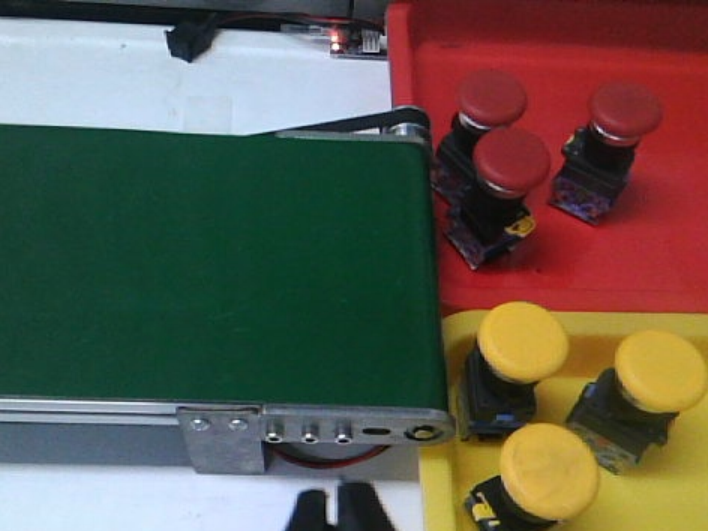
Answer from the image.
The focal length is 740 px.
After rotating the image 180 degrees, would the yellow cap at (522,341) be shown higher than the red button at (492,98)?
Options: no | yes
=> yes
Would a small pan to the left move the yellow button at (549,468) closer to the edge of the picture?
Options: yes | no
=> yes
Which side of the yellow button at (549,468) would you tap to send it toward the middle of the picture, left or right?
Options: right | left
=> right
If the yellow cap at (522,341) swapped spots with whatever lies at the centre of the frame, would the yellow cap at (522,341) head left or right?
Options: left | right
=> left
